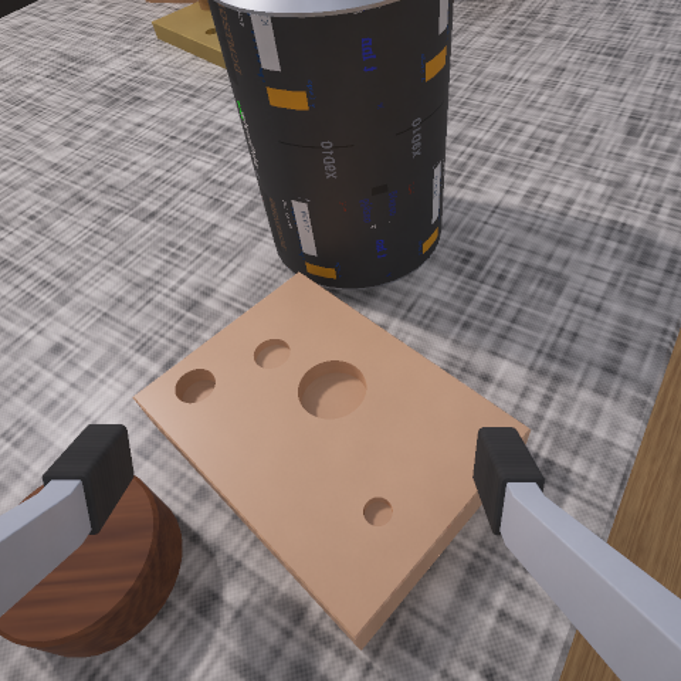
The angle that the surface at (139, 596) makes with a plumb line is 1 deg.
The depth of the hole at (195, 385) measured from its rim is 7 millimetres.
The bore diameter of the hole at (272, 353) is 13 millimetres.
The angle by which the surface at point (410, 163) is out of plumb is 0 deg.
